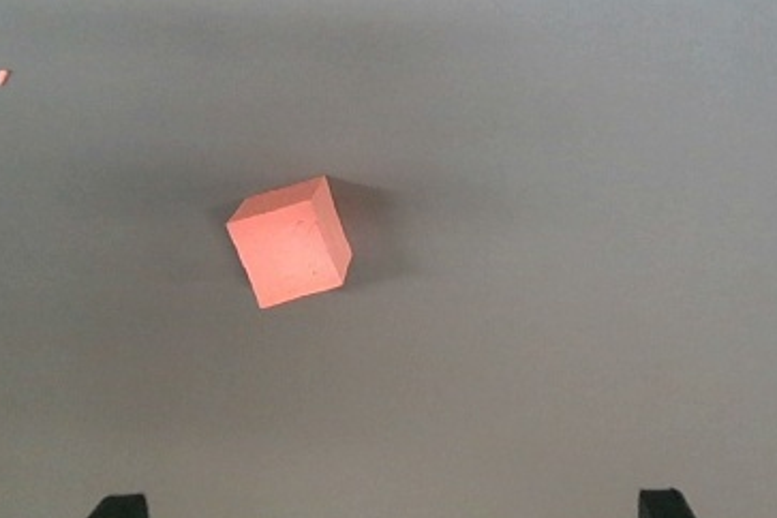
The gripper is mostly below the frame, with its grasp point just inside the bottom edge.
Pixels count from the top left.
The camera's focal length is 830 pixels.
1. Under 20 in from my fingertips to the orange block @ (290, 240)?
Yes
